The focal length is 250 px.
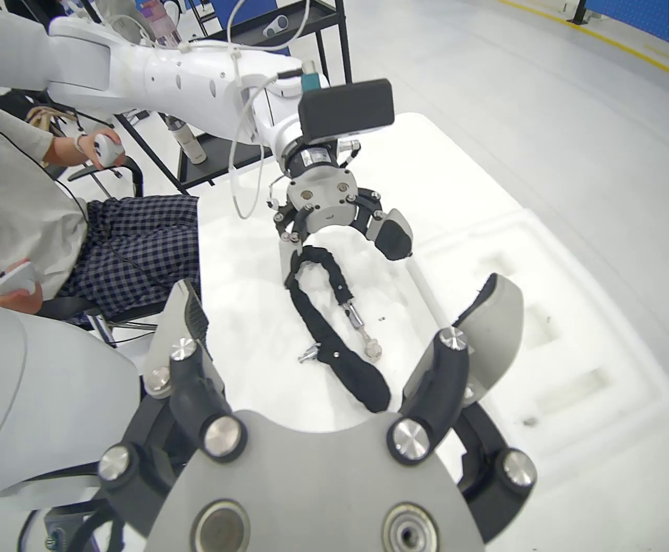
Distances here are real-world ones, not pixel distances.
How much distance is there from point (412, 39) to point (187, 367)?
299.6cm

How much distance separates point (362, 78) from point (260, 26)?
1.313 m

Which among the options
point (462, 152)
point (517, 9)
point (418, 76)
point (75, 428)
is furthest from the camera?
point (517, 9)

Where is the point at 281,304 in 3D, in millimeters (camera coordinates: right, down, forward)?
(-76, 71, 428)

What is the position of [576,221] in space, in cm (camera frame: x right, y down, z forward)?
(107.0, -17.2, 97.8)

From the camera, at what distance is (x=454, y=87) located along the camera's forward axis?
1.615 metres

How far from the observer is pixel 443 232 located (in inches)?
16.80

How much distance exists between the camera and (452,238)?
384 mm

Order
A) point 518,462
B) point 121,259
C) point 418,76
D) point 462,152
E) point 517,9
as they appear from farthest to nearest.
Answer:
point 517,9 → point 418,76 → point 121,259 → point 462,152 → point 518,462

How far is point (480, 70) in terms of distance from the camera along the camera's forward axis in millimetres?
1655

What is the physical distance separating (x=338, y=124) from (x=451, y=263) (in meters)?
0.279

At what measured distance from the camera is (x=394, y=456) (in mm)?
54

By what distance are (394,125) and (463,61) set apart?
6.112 ft

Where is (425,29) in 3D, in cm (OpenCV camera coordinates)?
(94.0, -217.2, 217.2)

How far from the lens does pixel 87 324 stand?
2.036 ft

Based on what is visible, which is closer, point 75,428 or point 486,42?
point 75,428

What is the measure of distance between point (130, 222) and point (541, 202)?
159.1 cm

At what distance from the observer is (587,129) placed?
3.926ft

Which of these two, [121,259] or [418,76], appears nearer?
[121,259]

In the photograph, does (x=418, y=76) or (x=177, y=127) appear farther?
(x=418, y=76)

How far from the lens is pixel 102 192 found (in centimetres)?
179.9

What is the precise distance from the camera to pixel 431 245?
383mm

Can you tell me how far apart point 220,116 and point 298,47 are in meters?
2.991
